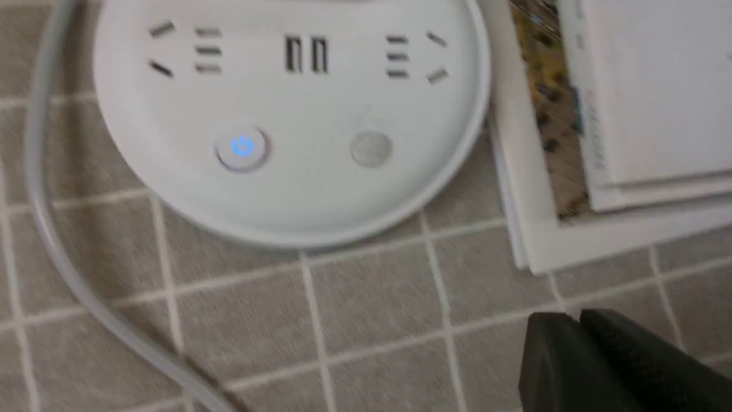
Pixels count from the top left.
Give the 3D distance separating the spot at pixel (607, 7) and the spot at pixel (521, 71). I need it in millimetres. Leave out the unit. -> 38
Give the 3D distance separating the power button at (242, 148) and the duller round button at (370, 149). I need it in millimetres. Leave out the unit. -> 42
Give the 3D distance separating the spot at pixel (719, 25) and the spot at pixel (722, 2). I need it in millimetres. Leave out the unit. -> 9
